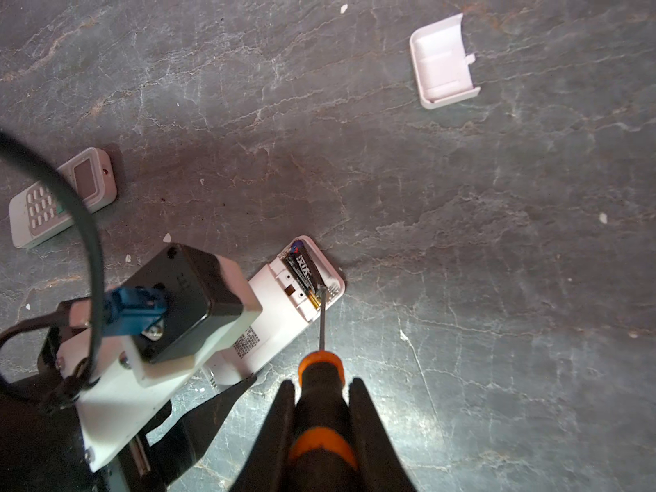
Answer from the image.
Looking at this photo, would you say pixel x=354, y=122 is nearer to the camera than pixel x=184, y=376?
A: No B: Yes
A

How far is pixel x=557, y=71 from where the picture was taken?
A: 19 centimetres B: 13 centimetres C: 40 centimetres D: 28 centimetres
A

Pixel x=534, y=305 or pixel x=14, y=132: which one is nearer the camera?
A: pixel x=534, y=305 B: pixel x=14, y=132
A

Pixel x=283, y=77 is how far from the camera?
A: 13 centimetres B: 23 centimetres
B

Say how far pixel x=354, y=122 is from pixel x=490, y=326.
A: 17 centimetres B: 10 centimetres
A

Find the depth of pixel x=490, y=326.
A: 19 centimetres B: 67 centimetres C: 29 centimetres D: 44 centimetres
A

